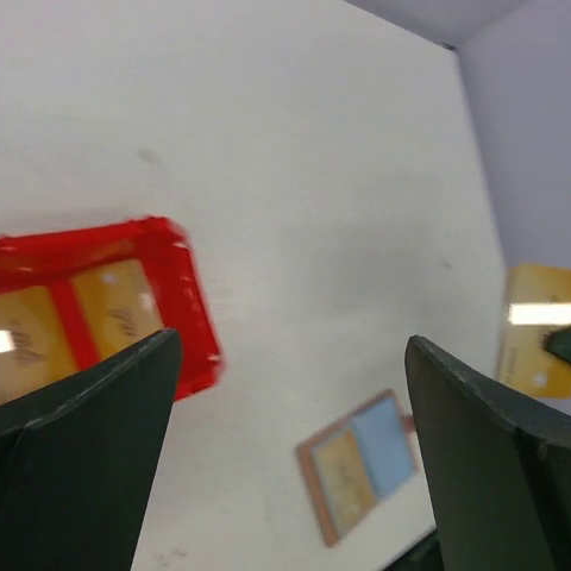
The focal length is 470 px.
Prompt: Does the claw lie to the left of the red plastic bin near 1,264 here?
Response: No

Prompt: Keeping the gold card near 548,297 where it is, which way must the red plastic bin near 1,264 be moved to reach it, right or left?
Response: Right

